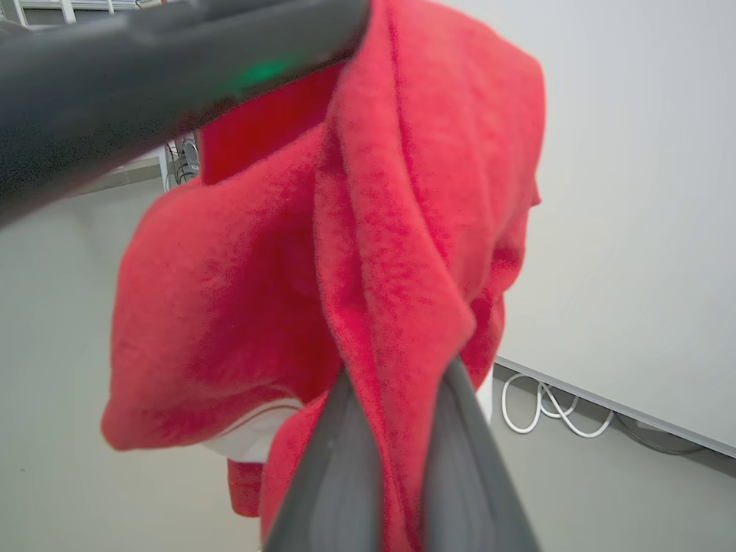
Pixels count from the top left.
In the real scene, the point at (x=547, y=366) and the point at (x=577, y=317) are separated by 0.13 m, point to point.
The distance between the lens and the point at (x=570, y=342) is 0.63 m.
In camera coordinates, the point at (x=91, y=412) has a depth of 0.80 m.
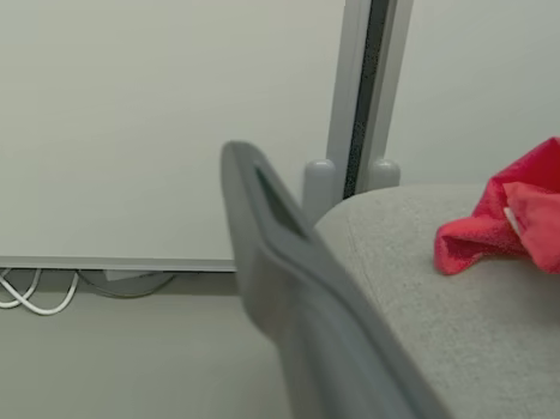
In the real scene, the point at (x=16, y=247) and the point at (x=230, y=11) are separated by 0.45 m, point to point.
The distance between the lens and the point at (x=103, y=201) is 0.78 m.
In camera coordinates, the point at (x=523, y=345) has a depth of 0.37 m.
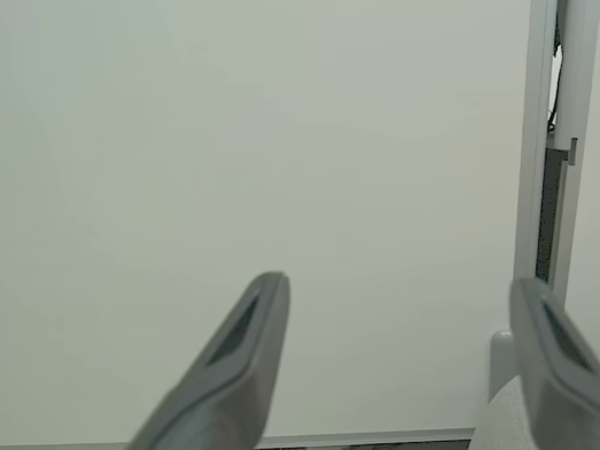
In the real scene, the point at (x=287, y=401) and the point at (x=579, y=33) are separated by 0.60 m, point to point.
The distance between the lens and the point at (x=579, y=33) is 0.61 m.
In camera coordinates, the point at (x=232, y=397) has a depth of 0.08 m.
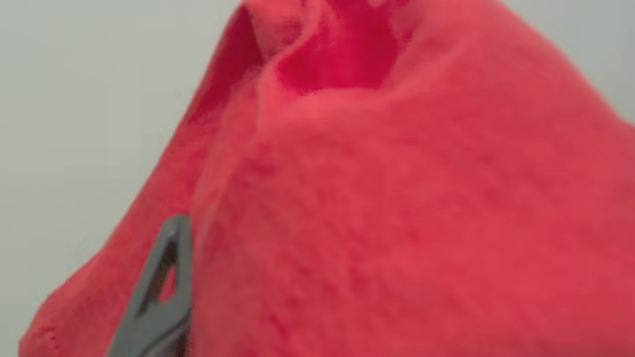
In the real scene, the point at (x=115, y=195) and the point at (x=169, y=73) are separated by 0.17 m, point to point.
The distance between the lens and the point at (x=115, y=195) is 0.68 m.
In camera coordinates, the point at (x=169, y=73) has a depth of 0.65 m.
